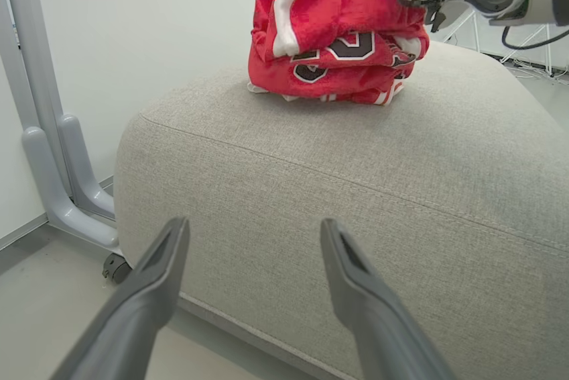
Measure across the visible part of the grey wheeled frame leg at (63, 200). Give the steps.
True size ≈ 19.0 cm
Edges: (22, 144), (95, 244)
Size in the image = sqrt((95 - 22)^2 + (244 - 144)^2) = 124 px
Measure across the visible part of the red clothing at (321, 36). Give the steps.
True size ≈ 17.2 cm
Edges: (252, 31), (427, 45)
Size in the image = sqrt((427 - 252)^2 + (45 - 31)^2) = 176 px
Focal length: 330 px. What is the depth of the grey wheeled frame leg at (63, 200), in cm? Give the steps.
Depth = focal length * true size / size in the image = 330 * 19.0 / 124 = 50.6 cm
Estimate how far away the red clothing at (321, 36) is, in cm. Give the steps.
Depth = focal length * true size / size in the image = 330 * 17.2 / 176 = 32.2 cm
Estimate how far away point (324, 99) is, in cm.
34.7
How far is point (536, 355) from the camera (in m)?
0.248
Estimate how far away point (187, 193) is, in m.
0.329
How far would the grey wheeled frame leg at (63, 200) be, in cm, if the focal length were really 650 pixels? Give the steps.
Depth = focal length * true size / size in the image = 650 * 19.0 / 124 = 99.6 cm
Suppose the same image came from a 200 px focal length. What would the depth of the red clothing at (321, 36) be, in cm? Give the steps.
Depth = focal length * true size / size in the image = 200 * 17.2 / 176 = 19.5 cm
